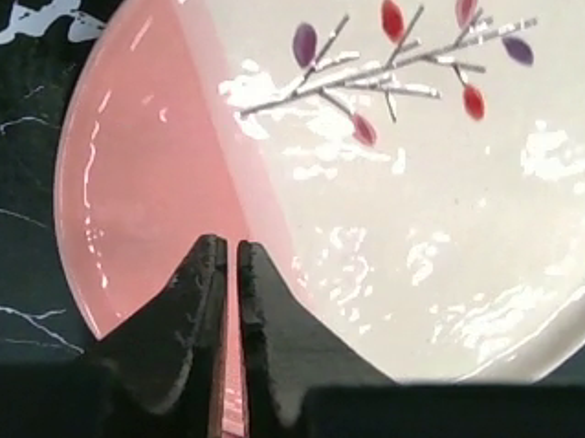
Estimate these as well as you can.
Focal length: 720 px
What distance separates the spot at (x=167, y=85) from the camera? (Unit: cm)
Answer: 20.0 centimetres
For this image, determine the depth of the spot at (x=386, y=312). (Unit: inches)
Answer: 10.1 inches
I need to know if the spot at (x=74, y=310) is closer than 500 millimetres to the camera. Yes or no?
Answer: yes
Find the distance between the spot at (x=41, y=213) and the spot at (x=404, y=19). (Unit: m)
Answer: 0.126 metres
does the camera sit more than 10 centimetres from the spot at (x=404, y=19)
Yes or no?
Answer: yes
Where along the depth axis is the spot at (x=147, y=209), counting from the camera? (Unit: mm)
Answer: 218 millimetres
